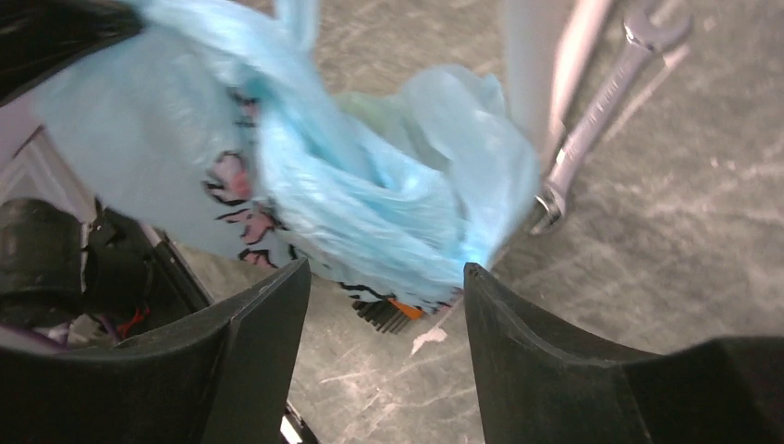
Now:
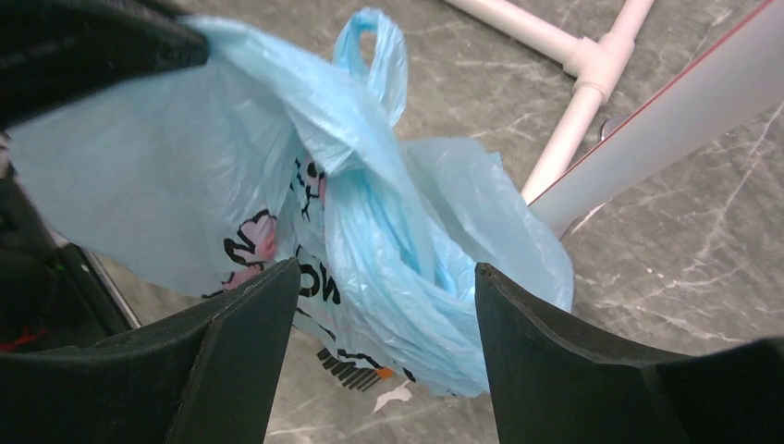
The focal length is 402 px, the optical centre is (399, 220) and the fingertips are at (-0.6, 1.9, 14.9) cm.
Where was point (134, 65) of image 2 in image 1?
[81, 39]
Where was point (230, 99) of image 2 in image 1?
[170, 56]
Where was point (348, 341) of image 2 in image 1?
[344, 273]
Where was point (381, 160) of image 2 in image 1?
[270, 63]
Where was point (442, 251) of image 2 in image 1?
[377, 154]
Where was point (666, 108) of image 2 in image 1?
out of view
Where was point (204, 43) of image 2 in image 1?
[128, 10]
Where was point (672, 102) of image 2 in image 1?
out of view
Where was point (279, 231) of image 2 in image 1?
[248, 170]
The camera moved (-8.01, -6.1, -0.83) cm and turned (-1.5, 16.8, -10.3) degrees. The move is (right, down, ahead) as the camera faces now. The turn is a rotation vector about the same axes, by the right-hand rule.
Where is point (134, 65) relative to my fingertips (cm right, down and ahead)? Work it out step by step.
In image 1: (81, 39)
Lens distortion: small
With the camera's turn undone = (81, 39) rotated by (1.5, -16.8, 10.3) degrees = (-125, -128)
Parallax in x = -125 - 134 = -259 px
Pixels from centre = -125 - 399 = -524 px
Depth = (focal length * move right - pixels from centre * move ahead) / parallax = (402 * (-8.01) - (-524) * (-0.83)) / (-259) = (-3220.02 - 434.92) / (-259) = -3654.94 / (-259) = 14.1 cm
Right of the camera = (x - centre x) * depth / focal length = (134 - 399) * 14.1 / 402 = -9.3 cm
Down from the camera = (y - centre y) * depth / focal length = (65 - 220) * 14.1 / 402 = -5.4 cm
Offset = (right, down, depth) - fingertips = (-9.3, -5.4, 14.1) - (-0.6, 1.9, 14.9) = (-8.7, -7.3, -0.8) cm
If I closed now, would that point be between the fingertips? no
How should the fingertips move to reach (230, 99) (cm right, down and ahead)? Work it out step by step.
In image 1: (170, 56)
Lens distortion: small
With the camera's turn undone = (170, 56) rotated by (1.5, -16.8, 10.3) degrees = (19, -60)
Parallax in x = 19 - 230 = -211 px
Pixels from centre = 19 - 399 = -380 px
Depth = (focal length * move right - pixels from centre * move ahead) / parallax = (402 * (-8.01) - (-380) * (-0.83)) / (-211) = (-3220.02 - 315.4) / (-211) = -3535.42 / (-211) = 16.8 cm
Right of the camera = (x - centre x) * depth / focal length = (230 - 399) * 16.8 / 402 = -7.1 cm
Down from the camera = (y - centre y) * depth / focal length = (99 - 220) * 16.8 / 402 = -5.1 cm
Offset = (right, down, depth) - fingertips = (-7.1, -5.1, 16.8) - (-0.6, 1.9, 14.9) = (-6.5, -7.0, 1.9) cm
If I closed now, would that point be between the fingertips? no
